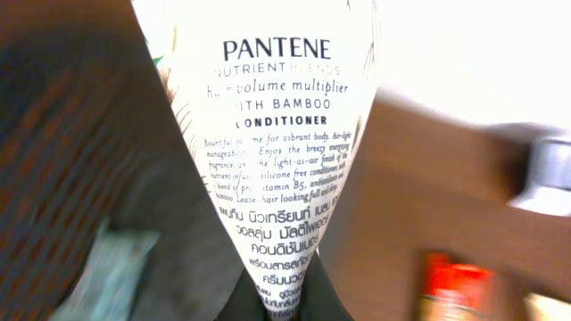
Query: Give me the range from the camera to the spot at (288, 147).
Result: 2.5 in
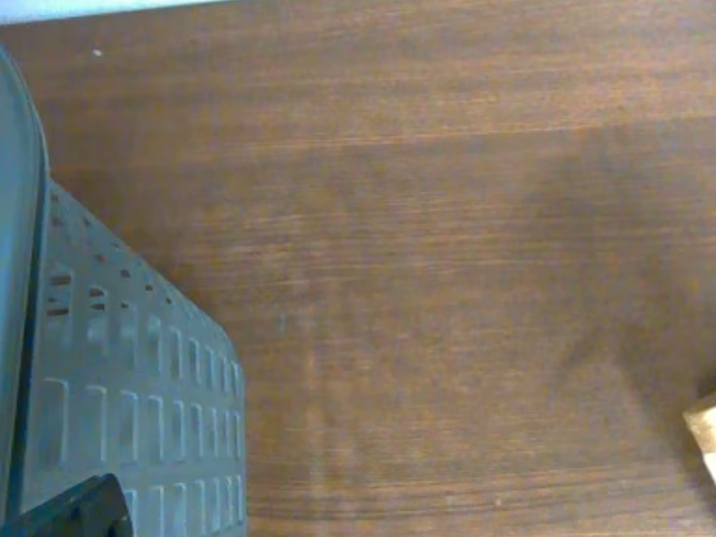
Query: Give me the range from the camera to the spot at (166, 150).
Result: 20.1 in
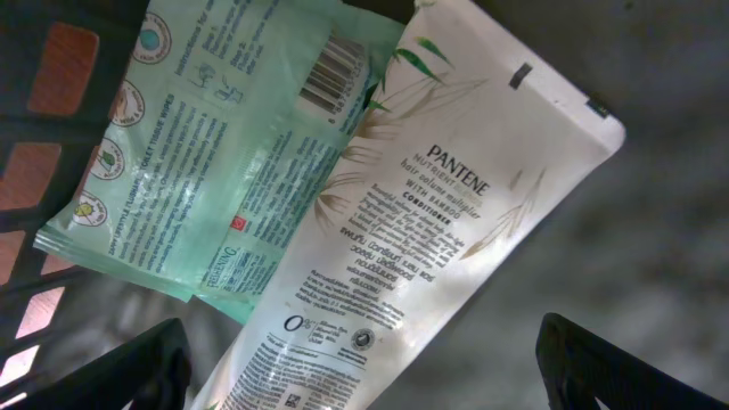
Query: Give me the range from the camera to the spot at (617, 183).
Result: 4.9 in
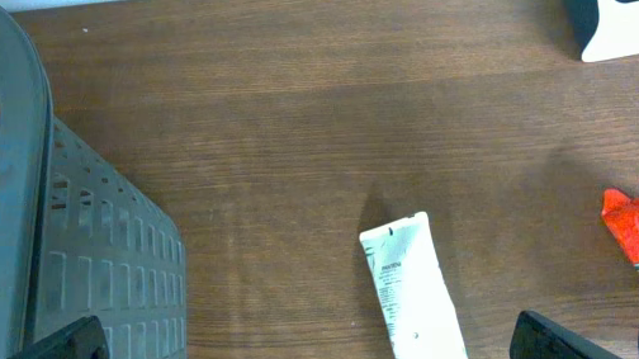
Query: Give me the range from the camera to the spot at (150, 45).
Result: 19.8 in
